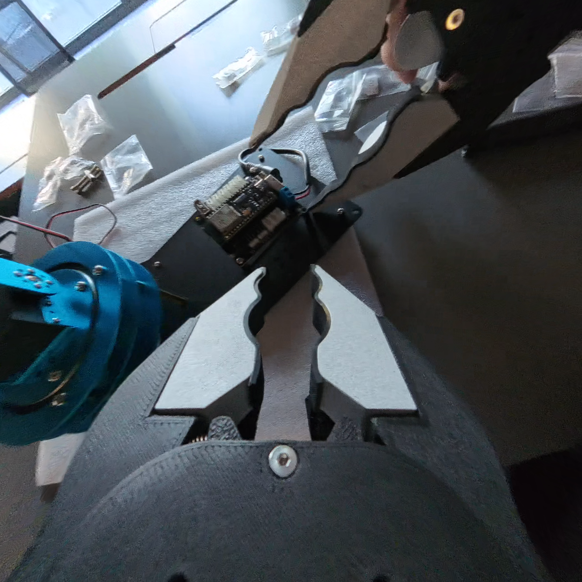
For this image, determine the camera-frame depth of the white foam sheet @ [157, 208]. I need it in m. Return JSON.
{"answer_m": 0.266}
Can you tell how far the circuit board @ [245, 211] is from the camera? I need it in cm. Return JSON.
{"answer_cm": 17.8}
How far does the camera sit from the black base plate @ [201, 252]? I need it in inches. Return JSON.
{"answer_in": 8.7}
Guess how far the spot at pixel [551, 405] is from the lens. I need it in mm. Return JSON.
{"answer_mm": 131}
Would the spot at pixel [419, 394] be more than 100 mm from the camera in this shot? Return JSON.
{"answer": false}
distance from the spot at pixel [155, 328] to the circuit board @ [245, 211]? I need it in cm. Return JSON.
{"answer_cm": 10.0}
